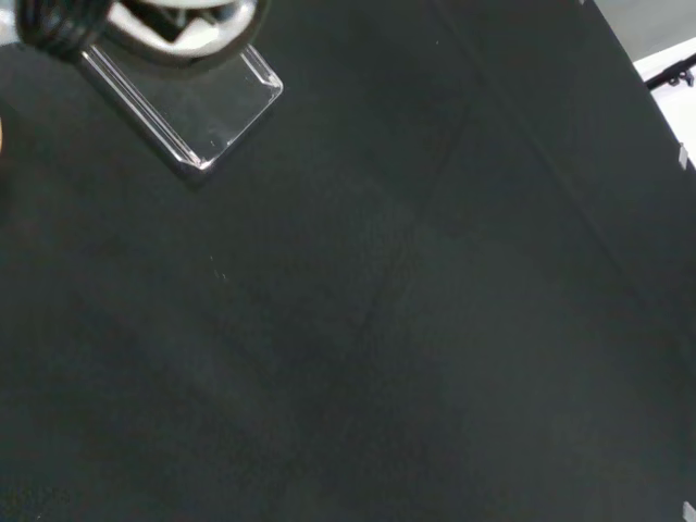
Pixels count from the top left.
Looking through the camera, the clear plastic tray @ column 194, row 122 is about 38 centimeters away.
